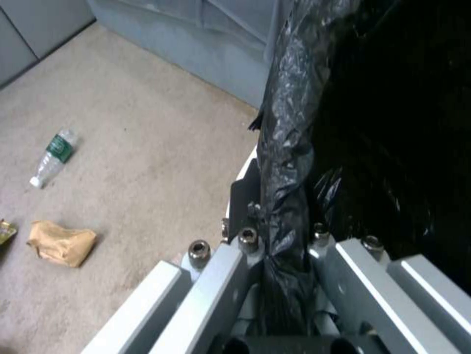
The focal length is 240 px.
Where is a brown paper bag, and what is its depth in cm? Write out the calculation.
Location: (62, 242)
Endpoints: (28, 237), (91, 250)
Size in the image = √((91 − 28)² + (250 − 237)²) = 64 px
Real size ≈ 16.7 cm
Depth = focal length × real size ÷ size in the image = 240 × 16.7 ÷ 64 = 62.6 cm
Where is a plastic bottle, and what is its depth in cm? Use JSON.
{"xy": [53, 158], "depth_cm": 78.3}
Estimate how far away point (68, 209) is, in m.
0.70
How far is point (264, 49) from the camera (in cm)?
52.1
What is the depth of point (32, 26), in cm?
131.2
